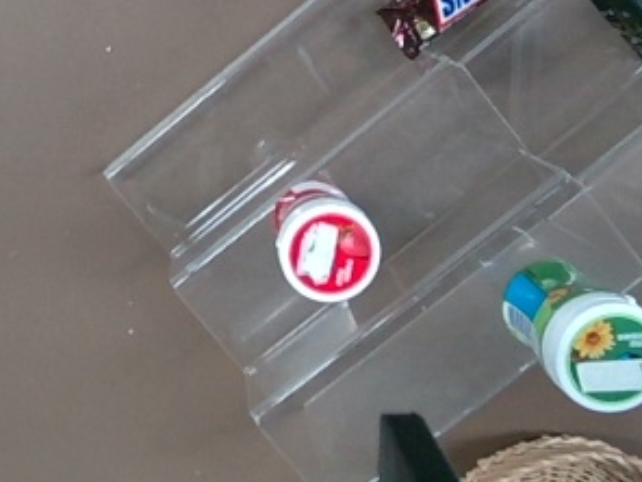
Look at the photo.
* **depth of the spot at pixel 395,322:** 21.3 in
* **the spot at pixel 18,153 range from camera:** 23.3 in
* **the spot at pixel 81,407 z distance from camera:** 25.3 in
* **the spot at pixel 573,124 to the spot at pixel 81,407 dist:** 16.0 in
* **farther object (the spot at pixel 341,252 | the spot at pixel 120,478):** The spot at pixel 120,478
* **viewer distance to the spot at pixel 573,124:** 24.3 in
* **the spot at pixel 22,346 depth estimate:** 24.7 in
* **est. distance the spot at pixel 18,153 to the spot at pixel 395,322:** 11.2 in
